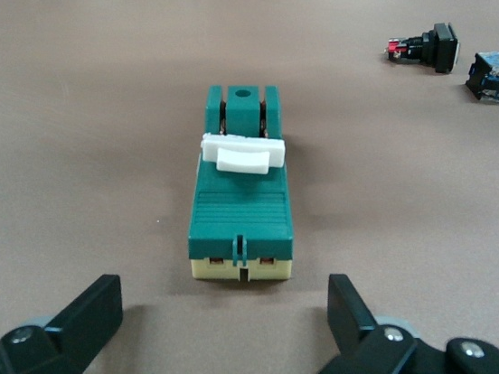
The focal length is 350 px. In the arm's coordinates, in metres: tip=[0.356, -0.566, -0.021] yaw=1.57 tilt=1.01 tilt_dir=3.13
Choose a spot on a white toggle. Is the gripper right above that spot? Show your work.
White toggle: at (243, 153)
Where the gripper would land: (224, 293)
Gap right in the picture ≈ 0.009 m
Gap up in the picture ≈ 0.044 m
Picture right, in the arm's axes = (cos(yaw), sin(yaw)) = (cos(1.57), sin(1.57)) = (0.001, 1.000)
Picture up, in the arm's axes = (-sin(yaw), cos(yaw)) = (-1.000, 0.001)
Move = gap right × picture right + gap up × picture up = 0.009 × (0.001, 1.000) + 0.044 × (-1.000, 0.001) = (-0.044, 0.009) m
Target = tip + move = (0.356, -0.566) + (-0.044, 0.009) = (0.312, -0.557) m
Length of the move = √((-0.044)² + 0.009²) = 0.045 m
Lined up (within 0.02 m)? 0.045 ≥ 0.02, so no
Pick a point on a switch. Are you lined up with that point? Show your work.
Switch: at (242, 202)
Where the gripper would land: (224, 293)
Gap right in the picture ≈ 0.009 m
Gap up in the picture ≈ 0.020 m
Picture right, in the arm's axes = (cos(yaw), sin(yaw)) = (cos(1.57), sin(1.57)) = (0.001, 1.000)
Picture up, in the arm's axes = (-sin(yaw), cos(yaw)) = (-1.000, 0.001)
Move = gap right × picture right + gap up × picture up = 0.009 × (0.001, 1.000) + 0.020 × (-1.000, 0.001) = (-0.020, 0.009) m
Target = tip + move = (0.356, -0.566) + (-0.020, 0.009) = (0.336, -0.557) m
Length of the move = √((-0.020)² + 0.009²) = 0.022 m
Lined up (within 0.02 m)? 0.022 ≥ 0.02, so no
